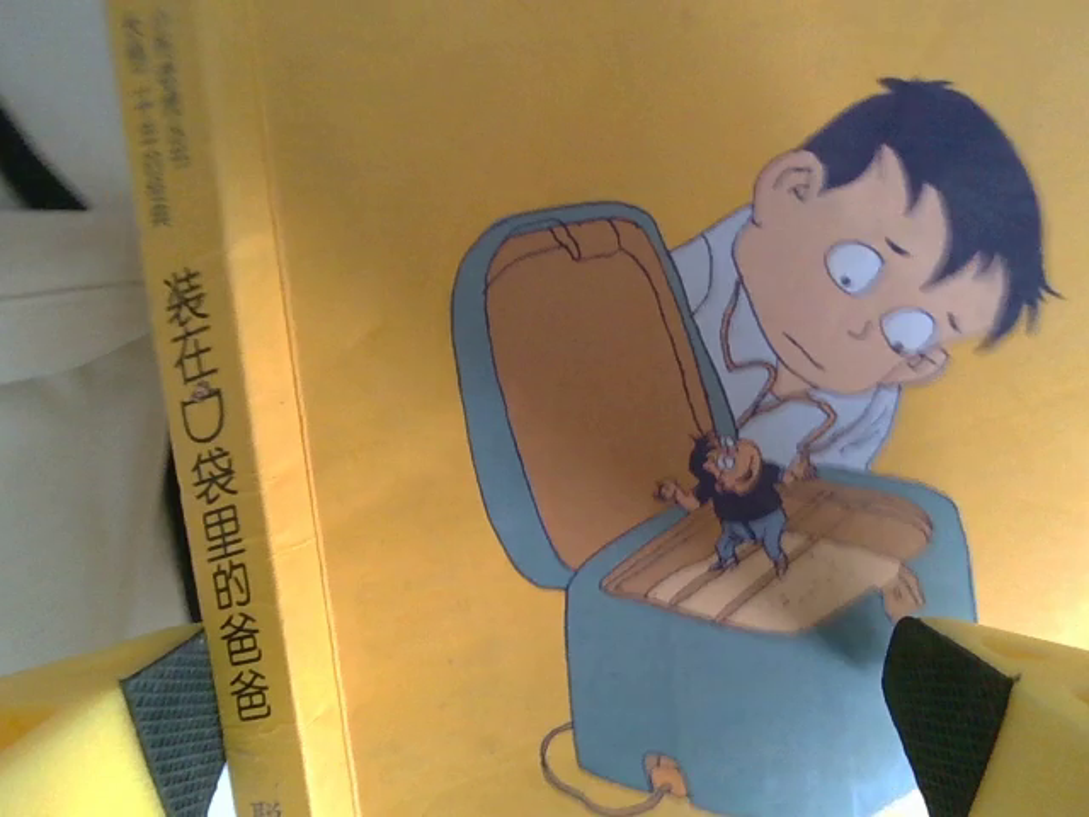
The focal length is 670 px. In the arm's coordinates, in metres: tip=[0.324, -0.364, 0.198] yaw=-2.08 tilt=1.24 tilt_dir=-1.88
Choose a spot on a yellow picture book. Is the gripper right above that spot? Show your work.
Yellow picture book: pixel (621, 348)
Where the gripper would land: (457, 631)
Error right in the image ≈ 0.021 m
Error up in the image ≈ 0.039 m
Image right, in the arm's axes = (cos(yaw), sin(yaw)) = (cos(-2.08), sin(-2.08)) = (-0.487, -0.873)
Image up, in the arm's axes = (-sin(yaw), cos(yaw)) = (0.873, -0.487)
Move = error right * image right + error up * image up = 0.021 * (-0.487, -0.873) + 0.039 * (0.873, -0.487) = (0.024, -0.037) m
New position = tip + move = (0.324, -0.364) + (0.024, -0.037) = (0.348, -0.401) m
Length of the move = sqrt(0.024^2 + (-0.037)^2) = 0.044 m
Lined up (within 0.02 m)? 0.044 >= 0.02, so no
